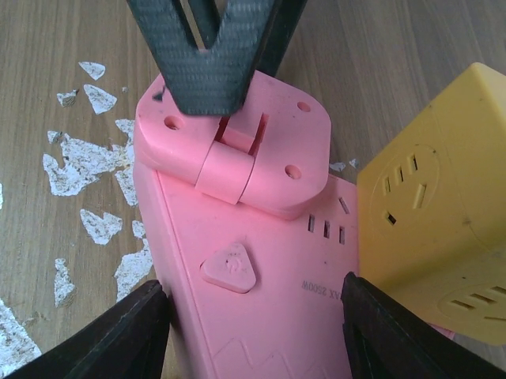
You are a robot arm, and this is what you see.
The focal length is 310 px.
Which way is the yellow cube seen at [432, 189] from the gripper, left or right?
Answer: right
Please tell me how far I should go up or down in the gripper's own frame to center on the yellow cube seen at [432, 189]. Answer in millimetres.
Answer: up: 33 mm
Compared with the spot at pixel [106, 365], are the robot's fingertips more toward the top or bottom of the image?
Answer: top
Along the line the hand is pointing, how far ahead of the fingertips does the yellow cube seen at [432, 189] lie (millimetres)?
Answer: about 8 mm
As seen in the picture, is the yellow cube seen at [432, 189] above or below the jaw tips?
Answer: above
